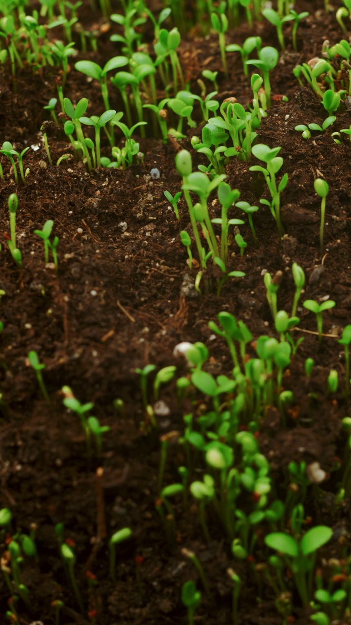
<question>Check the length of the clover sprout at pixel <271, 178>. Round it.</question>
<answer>3 cm</answer>
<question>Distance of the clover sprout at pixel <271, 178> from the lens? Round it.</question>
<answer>29 cm</answer>
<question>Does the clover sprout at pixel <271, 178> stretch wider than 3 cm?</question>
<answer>No</answer>
